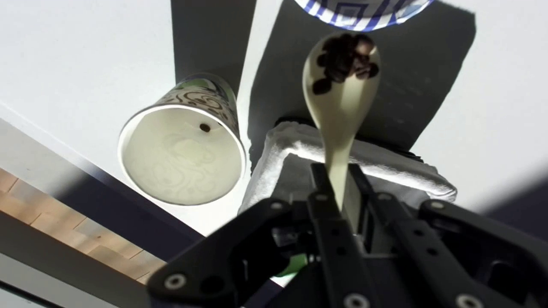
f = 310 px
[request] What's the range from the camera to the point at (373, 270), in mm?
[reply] 90 mm.
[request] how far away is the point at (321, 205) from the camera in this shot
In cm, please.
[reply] 12.2 cm.
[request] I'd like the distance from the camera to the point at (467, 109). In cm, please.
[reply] 33.0 cm.
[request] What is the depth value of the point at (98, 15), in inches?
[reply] 10.9 in.
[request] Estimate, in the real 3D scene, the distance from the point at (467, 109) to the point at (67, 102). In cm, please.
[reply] 41.1 cm.
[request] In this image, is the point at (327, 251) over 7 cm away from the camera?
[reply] Yes.
